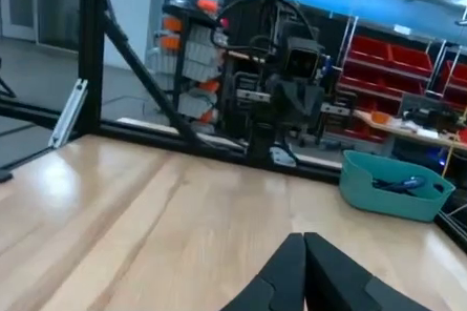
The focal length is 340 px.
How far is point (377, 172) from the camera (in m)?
0.737
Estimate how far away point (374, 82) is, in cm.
346.8
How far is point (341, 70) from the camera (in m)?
3.428
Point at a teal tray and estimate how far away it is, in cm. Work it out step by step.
Position in the image: (365, 197)
Opposite edges: (341, 176), (446, 199)
Size in the image = √((446 - 341)² + (199 - 176)²) = 107 px
Actual size ≈ 19.3 cm
Distance from the camera = focal length × actual size / size in the image = 340 × 19.3 / 107 = 61.3 cm
